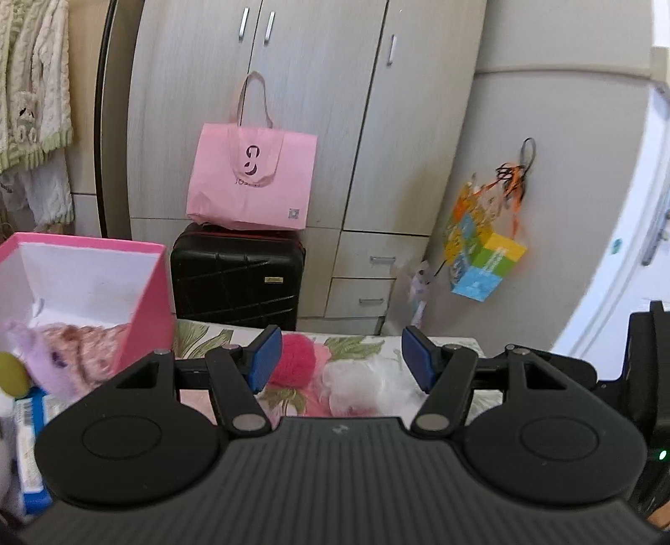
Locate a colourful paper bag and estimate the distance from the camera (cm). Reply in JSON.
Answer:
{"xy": [482, 260], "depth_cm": 68.1}

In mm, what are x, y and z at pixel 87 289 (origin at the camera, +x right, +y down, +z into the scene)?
(-269, 33, 255)

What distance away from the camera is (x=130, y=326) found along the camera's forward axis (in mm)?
169

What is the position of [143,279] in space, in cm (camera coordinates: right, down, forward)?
(-19.3, 2.1, 26.5)

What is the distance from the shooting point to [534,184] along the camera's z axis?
0.646 m

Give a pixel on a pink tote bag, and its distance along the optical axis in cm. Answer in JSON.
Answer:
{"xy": [251, 180], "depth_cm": 76.1}

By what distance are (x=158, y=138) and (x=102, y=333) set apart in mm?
775

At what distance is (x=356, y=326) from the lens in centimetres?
126.9

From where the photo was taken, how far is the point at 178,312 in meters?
0.781

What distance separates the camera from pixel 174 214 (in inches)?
34.18

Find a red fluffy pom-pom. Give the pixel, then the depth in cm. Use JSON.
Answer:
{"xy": [293, 361], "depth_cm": 28.3}

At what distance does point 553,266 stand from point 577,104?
15.16 inches

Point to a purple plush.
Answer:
[46,361]

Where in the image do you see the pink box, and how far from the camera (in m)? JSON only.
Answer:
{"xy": [147, 302], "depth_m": 0.208}

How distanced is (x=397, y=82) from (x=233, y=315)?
826 mm

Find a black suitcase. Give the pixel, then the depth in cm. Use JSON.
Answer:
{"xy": [239, 281], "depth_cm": 77.0}

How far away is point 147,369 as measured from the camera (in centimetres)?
8.0

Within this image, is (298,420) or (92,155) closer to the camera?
(298,420)

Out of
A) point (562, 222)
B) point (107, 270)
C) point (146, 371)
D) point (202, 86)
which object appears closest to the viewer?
point (146, 371)

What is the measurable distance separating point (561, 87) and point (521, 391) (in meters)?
0.813

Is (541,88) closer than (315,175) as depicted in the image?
Yes

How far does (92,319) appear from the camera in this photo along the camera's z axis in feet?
0.892

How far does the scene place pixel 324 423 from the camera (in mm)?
60
